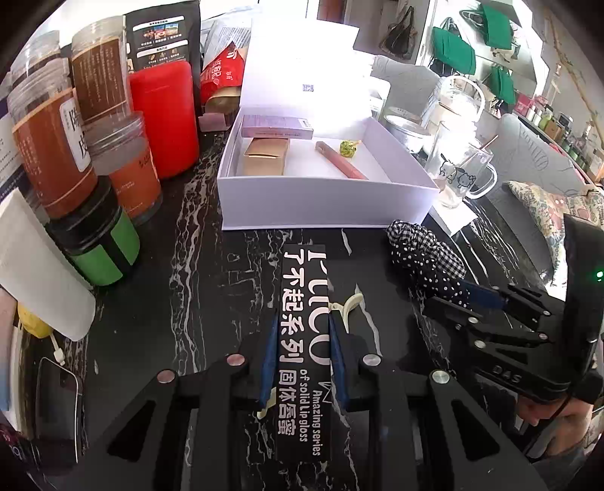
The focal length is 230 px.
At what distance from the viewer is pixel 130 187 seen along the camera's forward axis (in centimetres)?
17.4

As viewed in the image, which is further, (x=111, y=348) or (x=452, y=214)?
(x=452, y=214)

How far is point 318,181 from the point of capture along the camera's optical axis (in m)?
0.186

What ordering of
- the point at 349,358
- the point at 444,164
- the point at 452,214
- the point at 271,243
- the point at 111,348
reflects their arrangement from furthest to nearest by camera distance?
the point at 452,214, the point at 444,164, the point at 271,243, the point at 111,348, the point at 349,358

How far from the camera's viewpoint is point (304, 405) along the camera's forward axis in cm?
8.7

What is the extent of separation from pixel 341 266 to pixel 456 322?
110 millimetres

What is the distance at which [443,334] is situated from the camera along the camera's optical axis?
169mm

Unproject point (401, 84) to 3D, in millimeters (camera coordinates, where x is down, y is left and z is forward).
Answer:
(-610, -358, 603)

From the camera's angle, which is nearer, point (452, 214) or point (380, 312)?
point (380, 312)

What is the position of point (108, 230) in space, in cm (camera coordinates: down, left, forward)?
(-2.0, 15.0, 13.4)

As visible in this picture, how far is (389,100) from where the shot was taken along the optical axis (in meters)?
0.657

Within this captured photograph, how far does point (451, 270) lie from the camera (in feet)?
0.634

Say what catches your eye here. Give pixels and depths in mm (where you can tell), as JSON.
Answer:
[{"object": "gold carton", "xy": [264, 157], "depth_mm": 230}, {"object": "green tin", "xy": [98, 246]}, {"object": "phone", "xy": [57, 400]}, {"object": "long black lip-gloss box", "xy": [302, 340], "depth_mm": 103}, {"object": "purple carton", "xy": [278, 127], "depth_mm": 249}, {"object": "red canister", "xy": [164, 121], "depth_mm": 200}]

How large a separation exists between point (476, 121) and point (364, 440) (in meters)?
0.517

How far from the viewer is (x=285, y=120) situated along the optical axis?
0.266 meters

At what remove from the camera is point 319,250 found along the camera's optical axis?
13.4 centimetres

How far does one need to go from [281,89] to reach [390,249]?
307mm

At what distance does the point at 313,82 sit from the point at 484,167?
303 millimetres
